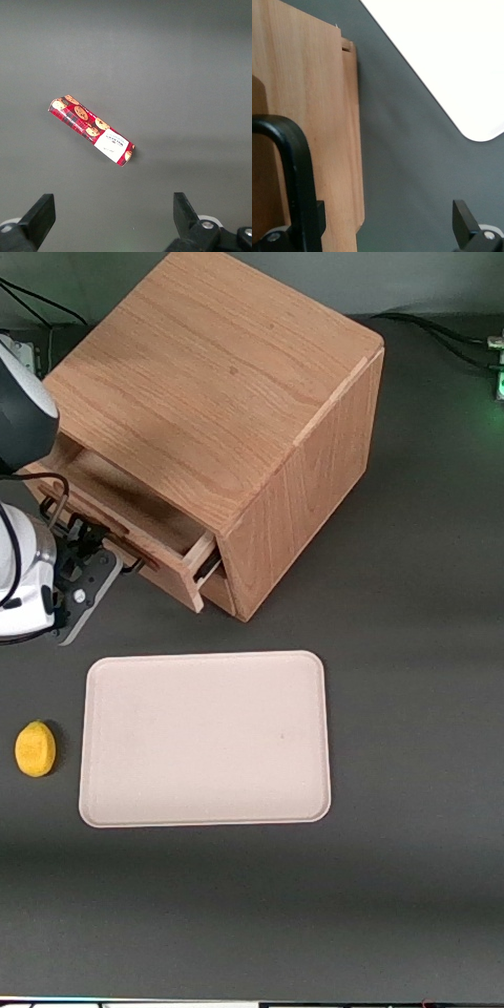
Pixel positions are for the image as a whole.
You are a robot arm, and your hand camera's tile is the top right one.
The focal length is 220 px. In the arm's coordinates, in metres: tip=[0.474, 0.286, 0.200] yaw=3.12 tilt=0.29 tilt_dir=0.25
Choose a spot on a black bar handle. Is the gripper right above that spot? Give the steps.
Black bar handle: at (295, 164)
Going straight down, the gripper lands at: (431, 135)
Gap right in the picture ≈ -0.025 m
Gap up in the picture ≈ 0.048 m (measured parallel to the ground, though from here the point appears below the landing spot)
Picture right, in the arm's axes = (cos(yaw), sin(yaw)) = (cos(3.12), sin(3.12)) = (-1.000, 0.022)
Picture up, in the arm's axes = (-sin(yaw), cos(yaw)) = (-0.022, -1.000)
Move = gap right × picture right + gap up × picture up = -0.025 × (-1.000, 0.022) + 0.048 × (-0.022, -1.000) = (0.024, -0.049) m
Goal = tip + move = (0.474, 0.286) + (0.024, -0.049) = (0.498, 0.237) m
Distance to move = √(0.024² + (-0.049)²) = 0.055 m
Lined up (within 0.02 m)? 0.055 ≥ 0.02, so no
